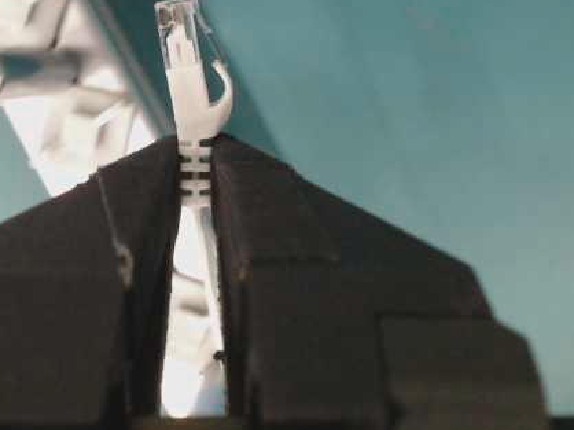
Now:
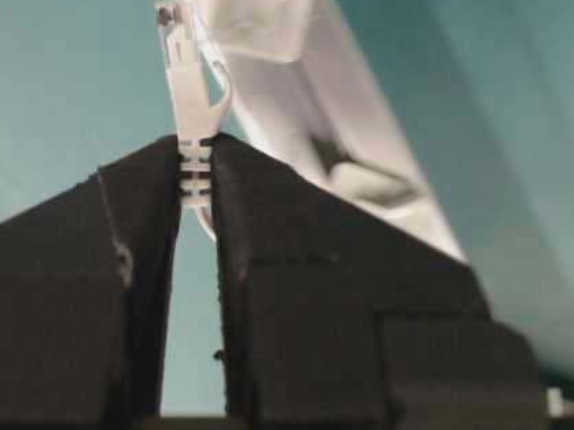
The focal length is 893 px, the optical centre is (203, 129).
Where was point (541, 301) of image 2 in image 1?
hidden
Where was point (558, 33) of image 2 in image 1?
[381, 148]
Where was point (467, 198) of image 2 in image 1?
hidden
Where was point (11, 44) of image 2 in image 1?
out of view
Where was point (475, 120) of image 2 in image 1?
hidden
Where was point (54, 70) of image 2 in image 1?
out of view
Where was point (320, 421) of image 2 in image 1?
on the gripper
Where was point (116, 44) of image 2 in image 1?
out of view
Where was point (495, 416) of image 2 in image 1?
on the gripper
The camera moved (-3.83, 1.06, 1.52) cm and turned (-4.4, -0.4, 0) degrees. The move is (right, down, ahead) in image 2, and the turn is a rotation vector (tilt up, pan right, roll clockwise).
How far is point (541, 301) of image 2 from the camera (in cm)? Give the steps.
In image 1: hidden, so can't triangulate
Depth by eye ≈ 22.4 cm
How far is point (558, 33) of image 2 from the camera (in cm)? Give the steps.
In image 1: (381, 148)
Lens distortion: small
With the camera's turn undone = (381, 148) rotated by (4.4, 0.4, 0) degrees = (388, 79)
Shift in x = 388 - 558 = -170 px
Pixels from centre = 388 - 203 = 185 px
Depth = (focal length × move right - pixels from centre × move ahead) / shift = (893 × (-3.83) - 185 × 1.52) / (-170) = (-3420.19 - 281.2) / (-170) = -3701.39 / (-170) = 21.8 cm
